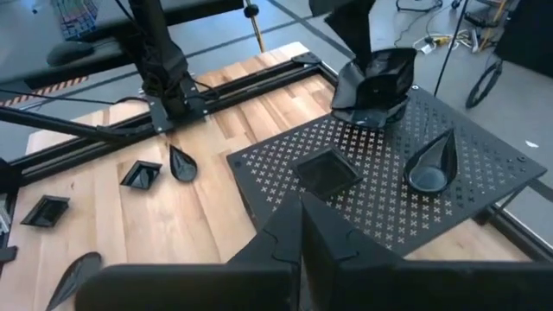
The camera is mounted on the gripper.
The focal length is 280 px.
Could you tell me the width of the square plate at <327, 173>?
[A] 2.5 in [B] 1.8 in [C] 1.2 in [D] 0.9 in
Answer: A
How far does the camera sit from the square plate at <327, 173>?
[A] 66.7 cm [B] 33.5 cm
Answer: B
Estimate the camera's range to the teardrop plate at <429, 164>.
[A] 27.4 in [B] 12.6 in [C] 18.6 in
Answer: B
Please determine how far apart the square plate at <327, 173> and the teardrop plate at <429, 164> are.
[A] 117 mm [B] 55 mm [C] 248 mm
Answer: A
